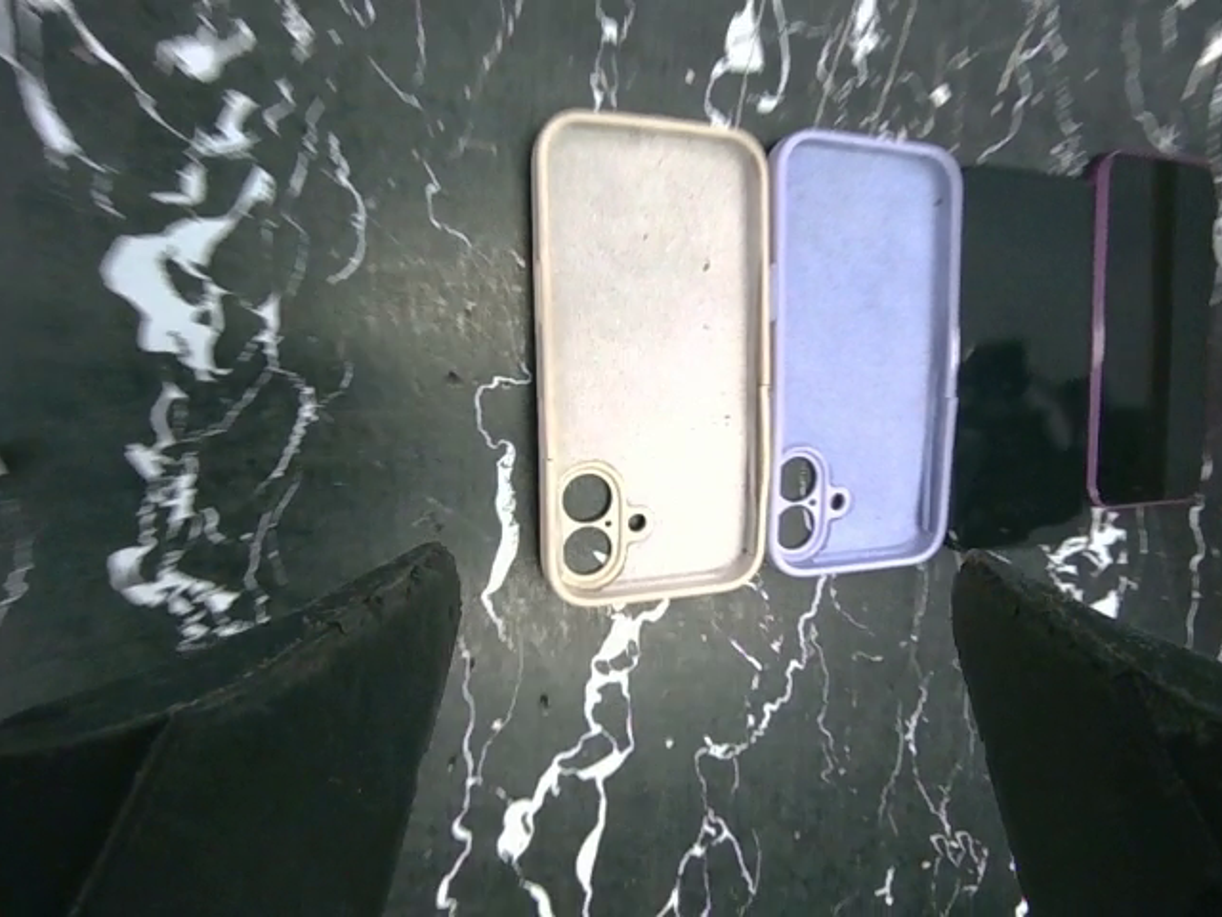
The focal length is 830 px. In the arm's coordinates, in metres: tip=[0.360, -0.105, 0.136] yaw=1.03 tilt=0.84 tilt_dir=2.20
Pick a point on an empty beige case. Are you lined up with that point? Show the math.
Empty beige case: at (652, 354)
Going straight down, the gripper lands at: (555, 481)
Offset right in the image ≈ 0.032 m
Offset up in the image ≈ 0.039 m
Image right, in the arm's axes = (cos(yaw), sin(yaw)) = (cos(1.03), sin(1.03)) = (0.515, 0.857)
Image up, in the arm's axes = (-sin(yaw), cos(yaw)) = (-0.857, 0.515)
Move = offset right × image right + offset up × image up = 0.032 × (0.515, 0.857) + 0.039 × (-0.857, 0.515) = (-0.017, 0.048) m
Goal = tip + move = (0.360, -0.105) + (-0.017, 0.048) = (0.343, -0.057) m
Length of the move = √((-0.017)² + 0.048²) = 0.051 m
Lined up (within 0.02 m)? 0.051 ≥ 0.02, so no
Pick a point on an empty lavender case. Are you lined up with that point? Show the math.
Empty lavender case: at (863, 354)
Going straight down, the gripper lands at: (555, 481)
Offset right in the image ≈ 0.113 m
Offset up in the image ≈ 0.040 m
Image right, in the arm's axes = (cos(yaw), sin(yaw)) = (cos(1.03), sin(1.03)) = (0.515, 0.857)
Image up, in the arm's axes = (-sin(yaw), cos(yaw)) = (-0.857, 0.515)
Move = offset right × image right + offset up × image up = 0.113 × (0.515, 0.857) + 0.040 × (-0.857, 0.515) = (0.024, 0.117) m
Goal = tip + move = (0.360, -0.105) + (0.024, 0.117) = (0.384, 0.012) m
Length of the move = √(0.024² + 0.117²) = 0.119 m
Lined up (within 0.02 m)? 0.119 ≥ 0.02, so no
